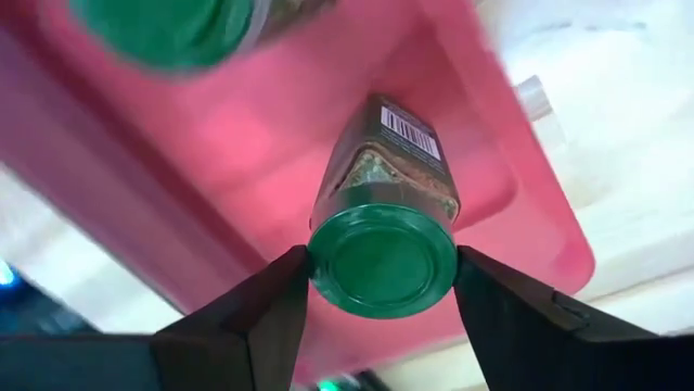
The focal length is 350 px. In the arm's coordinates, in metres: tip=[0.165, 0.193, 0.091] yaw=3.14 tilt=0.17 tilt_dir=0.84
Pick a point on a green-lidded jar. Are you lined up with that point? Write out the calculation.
Green-lidded jar: at (382, 246)
Spot straight below the gripper: (382, 260)
Offset right in the image ≈ 0.000 m
Offset up in the image ≈ 0.010 m
Image right, in the arm's axes = (cos(yaw), sin(yaw)) = (cos(3.14), sin(3.14)) = (-1.000, 0.002)
Image up, in the arm's axes = (-sin(yaw), cos(yaw)) = (-0.002, -1.000)
Move = offset right · image right + offset up · image up = 0.000 · (-1.000, 0.002) + 0.010 · (-0.002, -1.000) = (0.000, -0.010) m
Goal = tip + move = (0.165, 0.193) + (0.000, -0.010) = (0.165, 0.183) m
Distance to move = √(0.000² + (-0.010)²) = 0.010 m
Lined up (within 0.02 m)? 0.010 < 0.02, so yes
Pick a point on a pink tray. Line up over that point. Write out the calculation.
Pink tray: at (240, 123)
Spot straight below the gripper: (382, 260)
Offset right in the image ≈ -0.084 m
Offset up in the image ≈ 0.015 m
Image right, in the arm's axes = (cos(yaw), sin(yaw)) = (cos(3.14), sin(3.14)) = (-1.000, 0.002)
Image up, in the arm's axes = (-sin(yaw), cos(yaw)) = (-0.002, -1.000)
Move = offset right · image right + offset up · image up = -0.084 · (-1.000, 0.002) + 0.015 · (-0.002, -1.000) = (0.084, -0.015) m
Goal = tip + move = (0.165, 0.193) + (0.084, -0.015) = (0.249, 0.178) m
Distance to move = √(0.084² + (-0.015)²) = 0.085 m
Lined up before moving (within 0.02 m)? 0.085 ≥ 0.02, so no
